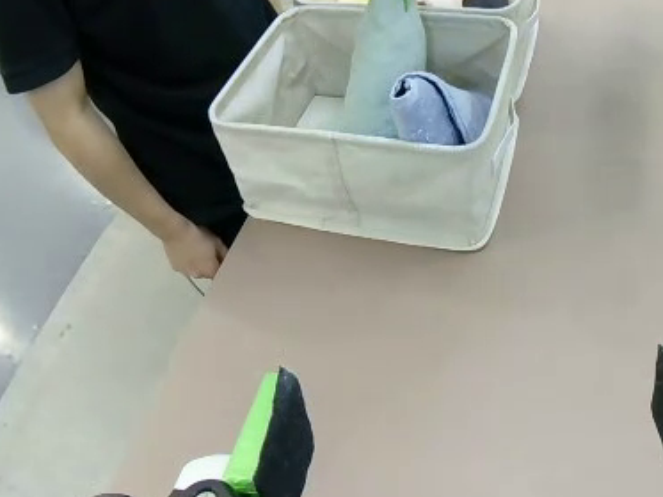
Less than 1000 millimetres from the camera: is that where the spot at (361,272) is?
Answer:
Yep.
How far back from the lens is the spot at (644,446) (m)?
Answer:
0.480 metres.
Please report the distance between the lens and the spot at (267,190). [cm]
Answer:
66.9 centimetres.
